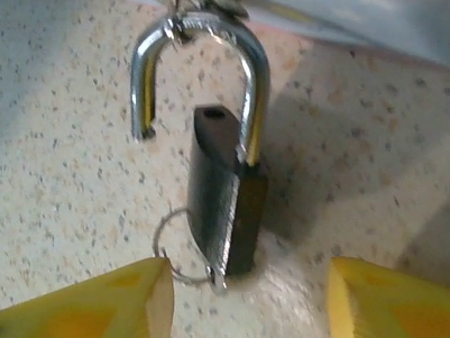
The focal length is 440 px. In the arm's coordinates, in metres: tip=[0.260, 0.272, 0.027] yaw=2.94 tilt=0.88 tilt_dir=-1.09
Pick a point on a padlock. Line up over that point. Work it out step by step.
Padlock: pixel (227, 180)
Where the gripper would land: (294, 269)
Gap right in the image ~ 0.000 m
Gap up in the image ~ 0.021 m
Image right, in the arm's axes = (cos(yaw), sin(yaw)) = (cos(2.94), sin(2.94)) = (-0.980, 0.200)
Image up, in the arm's axes = (-sin(yaw), cos(yaw)) = (-0.200, -0.980)
Move = gap right * image right + gap up * image up = 0.000 * (-0.980, 0.200) + 0.021 * (-0.200, -0.980) = (-0.004, -0.021) m
Target = tip + move = (0.260, 0.272) + (-0.004, -0.021) = (0.256, 0.251) m
Length of the move = sqrt((-0.004)**2 + (-0.021)**2) = 0.021 m
Lined up before moving (within 0.02 m)? 0.021 >= 0.02, so no
